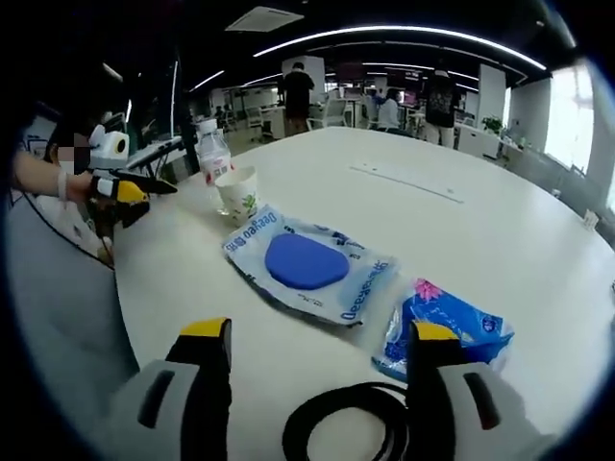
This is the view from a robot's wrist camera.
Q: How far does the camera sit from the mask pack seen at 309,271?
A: 22.5 centimeters
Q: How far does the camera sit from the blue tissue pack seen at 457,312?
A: 16.9 centimeters
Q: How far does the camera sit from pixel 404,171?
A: 48.2 centimeters
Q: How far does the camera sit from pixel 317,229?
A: 29.0 centimeters
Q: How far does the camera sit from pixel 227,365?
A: 7.8 centimeters
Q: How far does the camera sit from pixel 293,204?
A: 36.9 centimeters
